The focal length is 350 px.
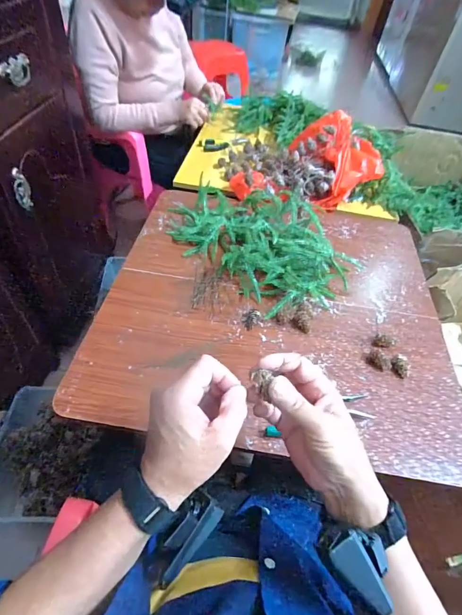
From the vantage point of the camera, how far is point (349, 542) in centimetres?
27.9

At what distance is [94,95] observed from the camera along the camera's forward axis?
0.981m

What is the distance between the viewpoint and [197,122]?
1.056 m

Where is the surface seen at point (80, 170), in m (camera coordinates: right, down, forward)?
(-0.407, -0.372, 0.948)

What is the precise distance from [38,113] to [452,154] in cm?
135.3

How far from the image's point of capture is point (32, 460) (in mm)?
794

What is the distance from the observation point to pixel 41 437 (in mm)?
815

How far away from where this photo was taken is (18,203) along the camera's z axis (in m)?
0.722

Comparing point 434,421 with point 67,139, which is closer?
point 434,421

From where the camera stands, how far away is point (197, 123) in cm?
105.7

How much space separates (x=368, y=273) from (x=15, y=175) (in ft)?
2.374

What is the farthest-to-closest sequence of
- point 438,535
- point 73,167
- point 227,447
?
1. point 73,167
2. point 438,535
3. point 227,447

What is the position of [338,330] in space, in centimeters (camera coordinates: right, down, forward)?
(18.1, 3.9, 59.0)

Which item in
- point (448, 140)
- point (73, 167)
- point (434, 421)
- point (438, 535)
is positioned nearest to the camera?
point (434, 421)

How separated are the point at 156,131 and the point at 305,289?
0.789m

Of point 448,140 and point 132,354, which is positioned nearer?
point 132,354

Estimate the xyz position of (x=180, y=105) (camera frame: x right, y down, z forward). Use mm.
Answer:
(-151, -602, 1041)

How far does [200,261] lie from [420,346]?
1.362ft

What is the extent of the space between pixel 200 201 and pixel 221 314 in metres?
0.275

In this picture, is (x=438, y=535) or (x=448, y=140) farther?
(x=448, y=140)

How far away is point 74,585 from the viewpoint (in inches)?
10.79

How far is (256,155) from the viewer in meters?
0.964

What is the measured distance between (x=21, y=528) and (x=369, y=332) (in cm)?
82.4
